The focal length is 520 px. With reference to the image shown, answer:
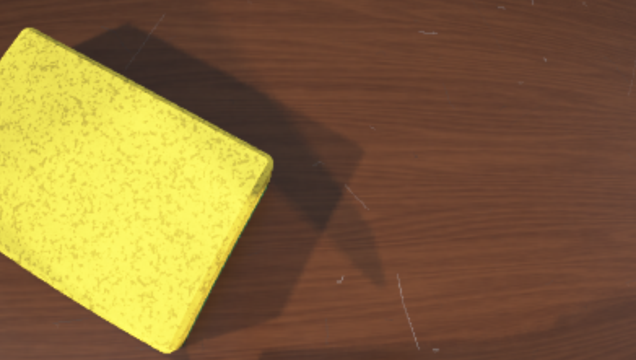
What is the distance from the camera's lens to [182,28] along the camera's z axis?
0.646 feet

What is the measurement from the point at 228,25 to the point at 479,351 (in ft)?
0.52

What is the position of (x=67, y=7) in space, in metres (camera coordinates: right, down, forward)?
(-0.104, -0.072, 0.192)

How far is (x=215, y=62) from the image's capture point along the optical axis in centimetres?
19.5

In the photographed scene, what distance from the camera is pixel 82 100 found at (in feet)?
0.52

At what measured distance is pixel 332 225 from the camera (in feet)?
0.61

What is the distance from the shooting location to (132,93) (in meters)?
0.16

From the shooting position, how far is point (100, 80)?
160 mm

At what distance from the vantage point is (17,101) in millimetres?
153

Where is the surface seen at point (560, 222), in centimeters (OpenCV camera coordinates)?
(10.1, 1.7, 20.0)

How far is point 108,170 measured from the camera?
0.501 feet
